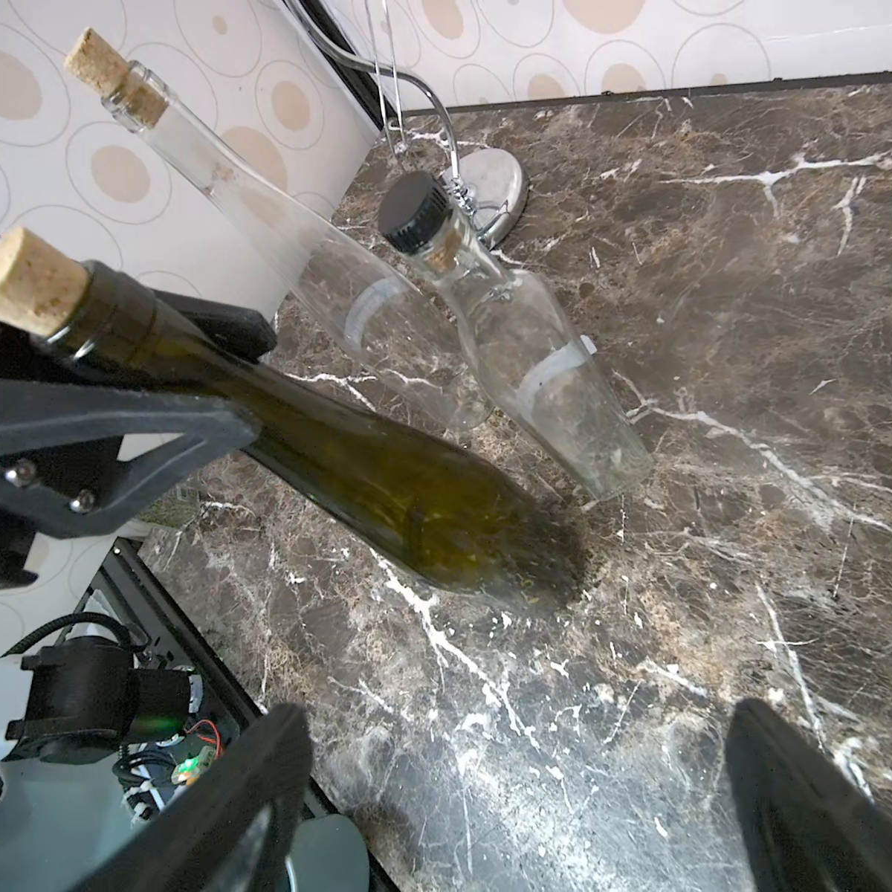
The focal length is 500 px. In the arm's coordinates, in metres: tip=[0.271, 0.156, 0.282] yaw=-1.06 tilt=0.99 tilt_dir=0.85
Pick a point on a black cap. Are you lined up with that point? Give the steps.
Black cap: pixel (413, 212)
Going straight down, the gripper lands at: (715, 712)
Gap right in the picture ~ -0.045 m
Gap up in the picture ~ 0.153 m
Picture right, in the arm's axes = (cos(yaw), sin(yaw)) = (cos(-1.06), sin(-1.06)) = (0.489, -0.872)
Picture up, in the arm's axes = (-sin(yaw), cos(yaw)) = (0.872, 0.489)
Move = gap right * picture right + gap up * picture up = -0.045 * (0.489, -0.872) + 0.153 * (0.872, 0.489) = (0.111, 0.114) m
New position = tip + move = (0.271, 0.156) + (0.111, 0.114) = (0.382, 0.270) m
Length of the move = sqrt(0.111**2 + 0.114**2) = 0.159 m
Lined up (within 0.02 m)? 0.159 >= 0.02, so no
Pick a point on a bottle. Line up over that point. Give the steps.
Bottle: pixel (543, 379)
Going straight down, the gripper lands at: (715, 712)
Gap right in the picture ~ -0.039 m
Gap up in the picture ~ 0.142 m
Picture right, in the arm's axes = (cos(yaw), sin(yaw)) = (cos(-1.06), sin(-1.06)) = (0.489, -0.872)
Picture up, in the arm's axes = (-sin(yaw), cos(yaw)) = (0.872, 0.489)
Move = gap right * picture right + gap up * picture up = -0.039 * (0.489, -0.872) + 0.142 * (0.872, 0.489) = (0.105, 0.103) m
New position = tip + move = (0.271, 0.156) + (0.105, 0.103) = (0.376, 0.259) m
Length of the move = sqrt(0.105**2 + 0.103**2) = 0.147 m
Already lined up (within 0.02 m)? 0.147 >= 0.02, so no
